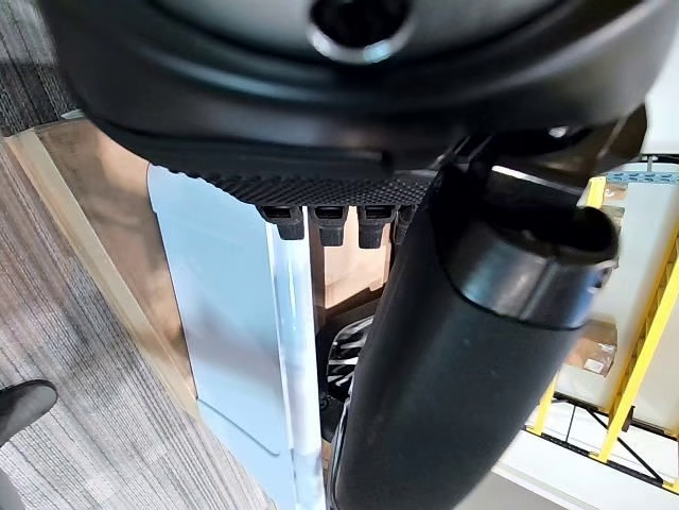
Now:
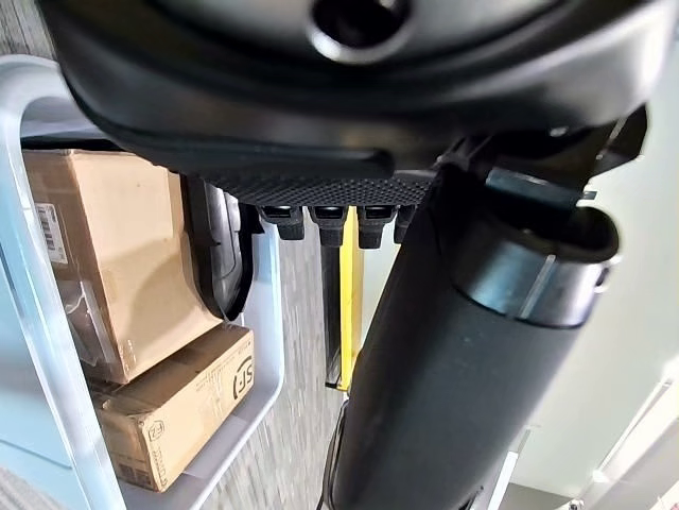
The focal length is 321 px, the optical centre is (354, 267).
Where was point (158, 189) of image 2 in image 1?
hidden
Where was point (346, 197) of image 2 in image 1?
on the gripper
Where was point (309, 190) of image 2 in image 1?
on the gripper
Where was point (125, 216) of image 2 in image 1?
hidden
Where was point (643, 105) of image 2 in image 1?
on the gripper
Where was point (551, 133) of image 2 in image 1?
on the gripper
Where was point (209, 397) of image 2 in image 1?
hidden
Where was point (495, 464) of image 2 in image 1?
on the gripper
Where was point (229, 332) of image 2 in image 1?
hidden
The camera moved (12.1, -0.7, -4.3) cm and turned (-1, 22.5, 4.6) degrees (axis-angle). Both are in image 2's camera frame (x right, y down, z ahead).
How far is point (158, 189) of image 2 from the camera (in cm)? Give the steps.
In image 1: hidden, so can't triangulate
Depth: about 45.7 cm
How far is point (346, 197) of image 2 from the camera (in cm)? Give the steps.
In image 1: it moves with the camera, so can't triangulate
Depth: about 9.8 cm
